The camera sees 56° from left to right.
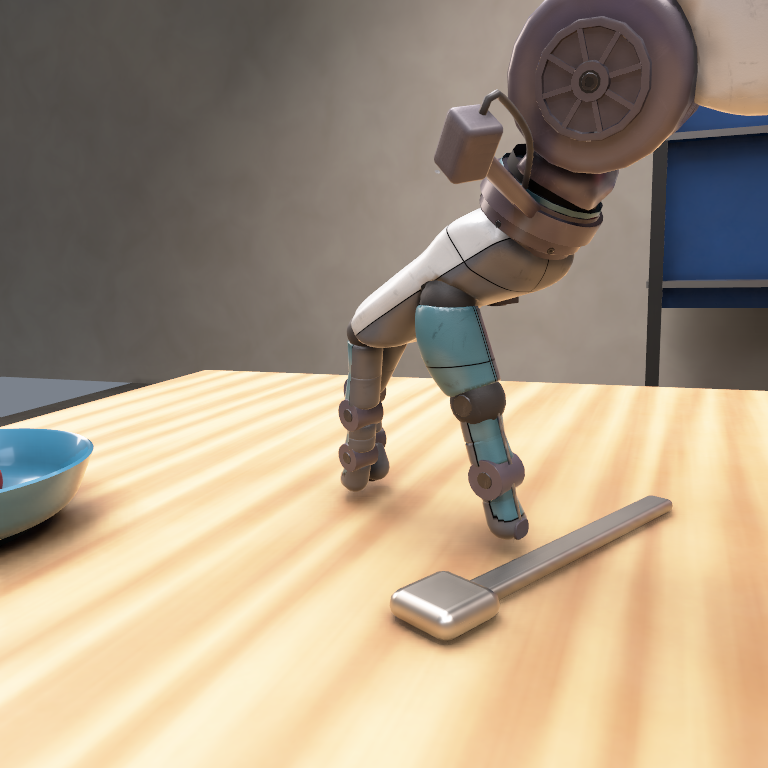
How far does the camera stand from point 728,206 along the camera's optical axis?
3276 millimetres

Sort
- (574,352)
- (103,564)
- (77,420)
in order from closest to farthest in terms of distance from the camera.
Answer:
(103,564)
(77,420)
(574,352)

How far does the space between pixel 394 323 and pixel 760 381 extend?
3.947 metres

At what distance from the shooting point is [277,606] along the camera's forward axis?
13.88 inches

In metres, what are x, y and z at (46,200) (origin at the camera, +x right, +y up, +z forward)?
(-2.485, 1.351, 5.365)

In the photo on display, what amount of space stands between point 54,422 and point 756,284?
3.180 m

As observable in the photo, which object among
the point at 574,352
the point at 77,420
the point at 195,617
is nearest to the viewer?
the point at 195,617

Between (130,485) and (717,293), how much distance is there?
3336 mm

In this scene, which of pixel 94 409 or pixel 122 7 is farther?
pixel 122 7

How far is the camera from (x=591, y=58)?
0.306 meters

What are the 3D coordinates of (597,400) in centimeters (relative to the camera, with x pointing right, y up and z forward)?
(23.1, -1.8, 78.7)

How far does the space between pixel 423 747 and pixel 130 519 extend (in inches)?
11.42

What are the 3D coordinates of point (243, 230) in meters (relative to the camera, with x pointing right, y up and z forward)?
(-0.927, 1.013, 4.807)

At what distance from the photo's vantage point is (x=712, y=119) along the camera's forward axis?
3.237 meters

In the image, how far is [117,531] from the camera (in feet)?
1.494

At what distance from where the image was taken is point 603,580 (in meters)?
0.369

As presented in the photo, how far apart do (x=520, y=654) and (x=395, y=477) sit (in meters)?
0.249

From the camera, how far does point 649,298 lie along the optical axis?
337.5cm

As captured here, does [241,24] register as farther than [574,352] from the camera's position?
Yes

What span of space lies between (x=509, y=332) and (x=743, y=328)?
1237mm

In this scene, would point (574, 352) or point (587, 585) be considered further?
point (574, 352)

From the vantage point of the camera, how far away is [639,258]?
3947mm

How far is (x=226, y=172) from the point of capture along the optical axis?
477.5 cm
